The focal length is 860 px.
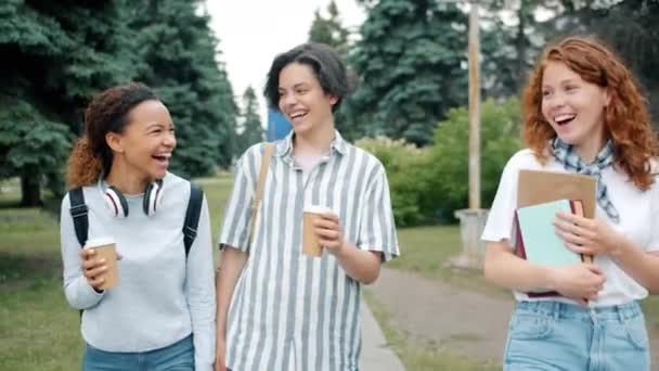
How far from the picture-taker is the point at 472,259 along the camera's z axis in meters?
13.8

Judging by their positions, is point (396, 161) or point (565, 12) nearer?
point (565, 12)

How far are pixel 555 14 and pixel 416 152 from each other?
458 inches

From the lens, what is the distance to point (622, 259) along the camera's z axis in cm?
267

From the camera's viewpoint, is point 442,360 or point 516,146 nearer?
point 442,360

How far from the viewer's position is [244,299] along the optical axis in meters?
3.09

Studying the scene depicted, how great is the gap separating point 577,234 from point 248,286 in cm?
116

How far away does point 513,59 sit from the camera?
36375 mm

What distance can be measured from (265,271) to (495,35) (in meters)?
34.2

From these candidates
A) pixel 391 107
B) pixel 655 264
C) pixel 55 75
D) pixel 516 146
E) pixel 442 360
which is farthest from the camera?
pixel 391 107

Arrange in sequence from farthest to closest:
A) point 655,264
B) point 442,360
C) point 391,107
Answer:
point 391,107
point 442,360
point 655,264

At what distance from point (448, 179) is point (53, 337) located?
1533 centimetres

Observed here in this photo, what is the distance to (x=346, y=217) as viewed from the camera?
3.02 meters

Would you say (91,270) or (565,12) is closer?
(91,270)

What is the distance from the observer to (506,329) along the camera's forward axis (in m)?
9.03

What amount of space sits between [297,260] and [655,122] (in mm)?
8864

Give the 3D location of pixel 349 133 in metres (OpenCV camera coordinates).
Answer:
(1.01, -2.59, 43.31)

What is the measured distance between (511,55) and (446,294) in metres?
27.0

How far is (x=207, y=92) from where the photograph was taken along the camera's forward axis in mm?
33969

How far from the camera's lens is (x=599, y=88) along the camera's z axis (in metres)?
2.83

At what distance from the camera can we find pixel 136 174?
10.4 feet

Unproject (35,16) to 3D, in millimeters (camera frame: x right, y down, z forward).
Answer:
(-4016, -2300, 11742)

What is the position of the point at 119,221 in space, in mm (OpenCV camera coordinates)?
(-746, 129, 3059)
